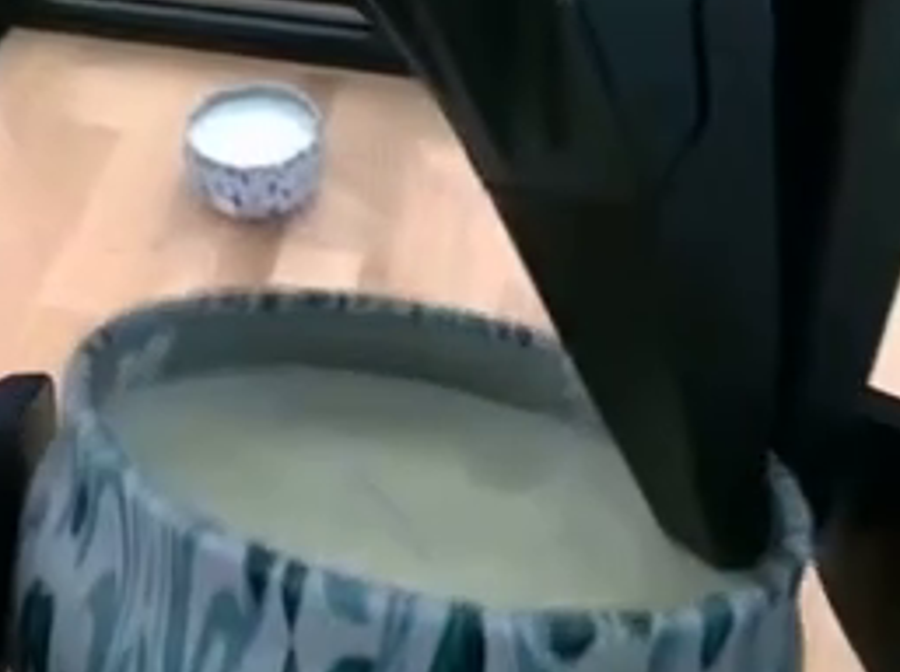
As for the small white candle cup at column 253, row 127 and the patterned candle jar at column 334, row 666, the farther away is the small white candle cup.
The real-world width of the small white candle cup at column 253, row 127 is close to 57 mm.
